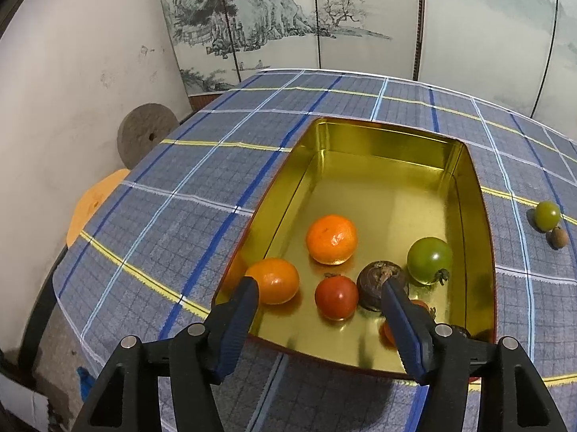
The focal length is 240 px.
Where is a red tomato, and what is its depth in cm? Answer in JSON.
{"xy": [336, 297], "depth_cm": 15.4}
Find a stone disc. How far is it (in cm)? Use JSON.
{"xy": [145, 139], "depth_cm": 116.8}
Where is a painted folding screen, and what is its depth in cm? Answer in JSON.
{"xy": [357, 8], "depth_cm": 67.7}
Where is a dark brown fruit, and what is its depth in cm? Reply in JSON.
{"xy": [373, 280], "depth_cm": 16.2}
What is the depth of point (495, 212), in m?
0.224
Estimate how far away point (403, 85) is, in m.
0.458
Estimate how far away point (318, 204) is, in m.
0.243
